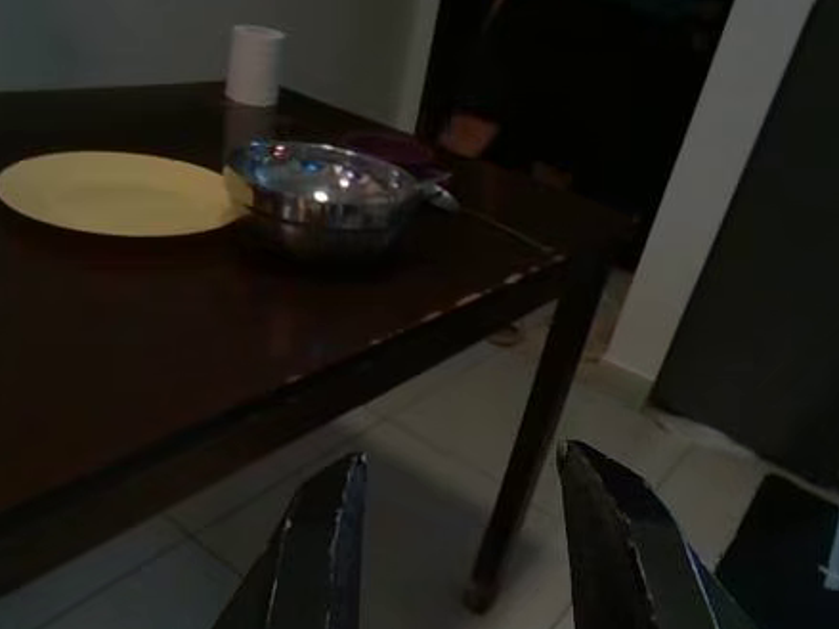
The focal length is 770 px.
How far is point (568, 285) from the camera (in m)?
0.816
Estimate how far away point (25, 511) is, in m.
0.347
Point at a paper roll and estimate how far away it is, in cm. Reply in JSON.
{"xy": [253, 83], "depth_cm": 105.3}
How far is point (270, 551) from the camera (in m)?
0.087
